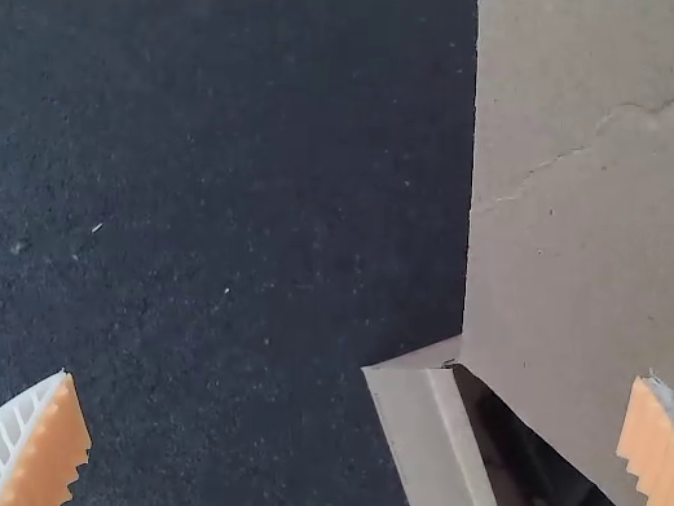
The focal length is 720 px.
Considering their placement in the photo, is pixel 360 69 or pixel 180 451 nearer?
pixel 180 451

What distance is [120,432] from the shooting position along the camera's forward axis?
231 mm

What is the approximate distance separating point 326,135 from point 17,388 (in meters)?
0.15

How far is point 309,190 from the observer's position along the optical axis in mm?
257

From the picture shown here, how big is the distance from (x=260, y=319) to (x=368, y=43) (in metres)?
0.12

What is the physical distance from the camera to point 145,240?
0.24m

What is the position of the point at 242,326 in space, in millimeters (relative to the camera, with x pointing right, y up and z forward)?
(-33, -25, 244)

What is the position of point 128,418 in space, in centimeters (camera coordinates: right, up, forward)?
(-7.2, -5.7, 23.2)

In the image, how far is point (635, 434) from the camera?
0.12 m

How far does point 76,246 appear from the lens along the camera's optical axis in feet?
0.79

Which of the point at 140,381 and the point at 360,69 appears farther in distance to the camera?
the point at 360,69

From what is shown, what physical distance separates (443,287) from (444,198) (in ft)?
0.11

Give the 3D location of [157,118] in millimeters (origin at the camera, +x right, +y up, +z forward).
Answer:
(-67, 50, 252)

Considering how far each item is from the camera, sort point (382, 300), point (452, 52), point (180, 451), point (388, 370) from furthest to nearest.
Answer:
point (452, 52), point (382, 300), point (180, 451), point (388, 370)

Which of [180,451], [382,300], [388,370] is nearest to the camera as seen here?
[388,370]

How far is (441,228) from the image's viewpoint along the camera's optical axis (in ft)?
0.86

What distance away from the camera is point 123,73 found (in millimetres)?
253

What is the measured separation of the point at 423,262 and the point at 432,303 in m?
0.01

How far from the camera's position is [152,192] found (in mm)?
247

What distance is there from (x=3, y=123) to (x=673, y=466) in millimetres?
247

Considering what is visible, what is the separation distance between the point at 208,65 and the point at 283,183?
55mm

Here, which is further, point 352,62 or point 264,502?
point 352,62

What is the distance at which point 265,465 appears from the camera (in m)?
0.24
